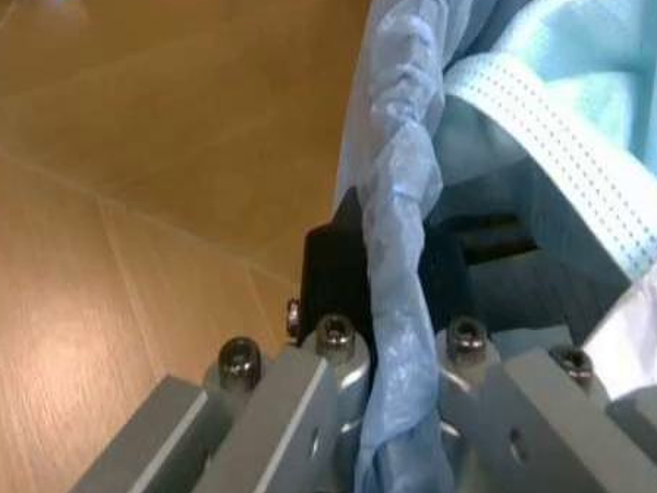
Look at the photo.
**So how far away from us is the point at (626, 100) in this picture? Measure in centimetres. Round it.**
approximately 20 cm

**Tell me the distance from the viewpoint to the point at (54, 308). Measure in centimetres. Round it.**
approximately 58 cm

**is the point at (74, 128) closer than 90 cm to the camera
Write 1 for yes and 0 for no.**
1

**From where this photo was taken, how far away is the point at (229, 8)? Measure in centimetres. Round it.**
approximately 76 cm

